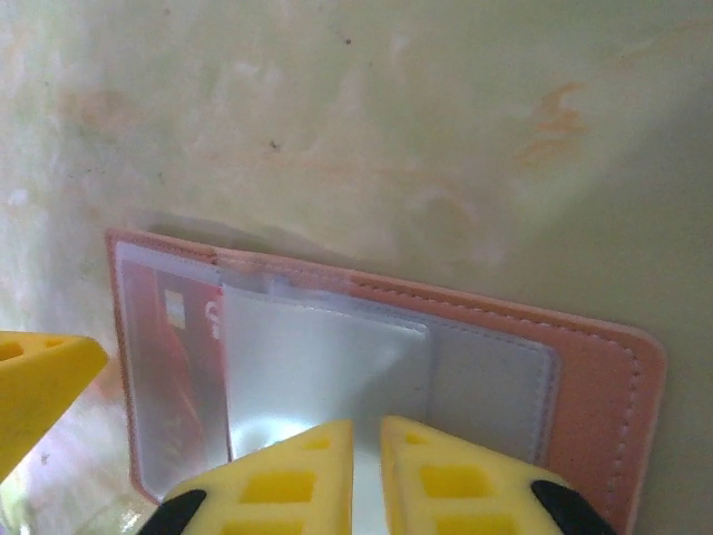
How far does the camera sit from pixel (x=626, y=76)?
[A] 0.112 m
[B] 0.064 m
[B] 0.064 m

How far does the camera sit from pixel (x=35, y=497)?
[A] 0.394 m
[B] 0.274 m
[B] 0.274 m

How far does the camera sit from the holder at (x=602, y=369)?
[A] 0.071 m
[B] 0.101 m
[A] 0.071 m

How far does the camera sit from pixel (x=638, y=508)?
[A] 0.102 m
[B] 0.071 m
[B] 0.071 m

